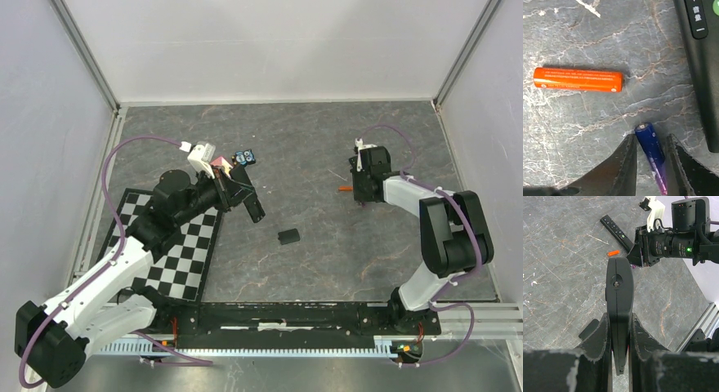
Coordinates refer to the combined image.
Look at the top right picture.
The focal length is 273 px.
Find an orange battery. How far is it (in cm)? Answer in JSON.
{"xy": [576, 79], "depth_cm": 13.3}
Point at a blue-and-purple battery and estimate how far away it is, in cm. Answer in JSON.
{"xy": [651, 156], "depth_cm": 15.1}
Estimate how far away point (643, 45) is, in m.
0.137
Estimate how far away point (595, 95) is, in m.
0.145
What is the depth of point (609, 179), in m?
0.085
